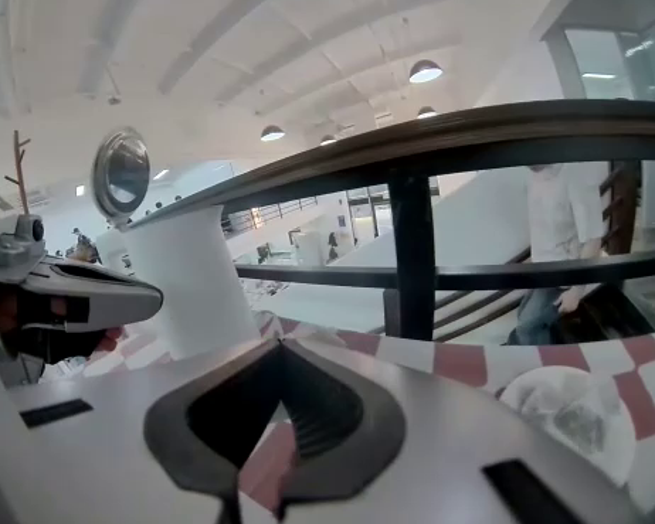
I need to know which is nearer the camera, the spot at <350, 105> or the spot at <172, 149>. The spot at <172, 149>.
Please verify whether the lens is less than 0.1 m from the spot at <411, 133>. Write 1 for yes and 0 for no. 0
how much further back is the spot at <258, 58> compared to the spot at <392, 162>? 2.63 m.
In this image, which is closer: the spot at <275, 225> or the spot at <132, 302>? The spot at <132, 302>.
